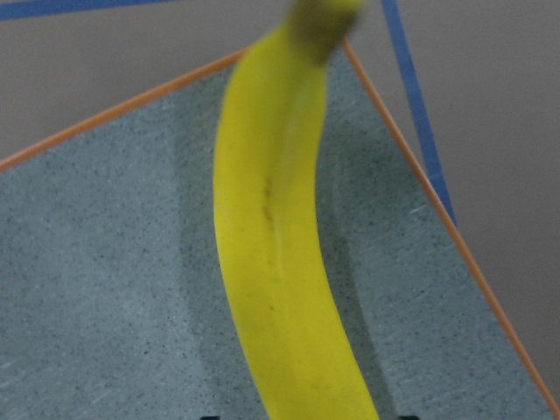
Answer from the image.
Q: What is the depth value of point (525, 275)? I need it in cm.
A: I'd say 24.9 cm.
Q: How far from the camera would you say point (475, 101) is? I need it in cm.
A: Roughly 26.0 cm from the viewpoint.
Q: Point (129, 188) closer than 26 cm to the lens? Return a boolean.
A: True
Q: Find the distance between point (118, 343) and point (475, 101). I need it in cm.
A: approx 24.6 cm
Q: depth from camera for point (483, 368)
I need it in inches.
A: About 7.1 in.
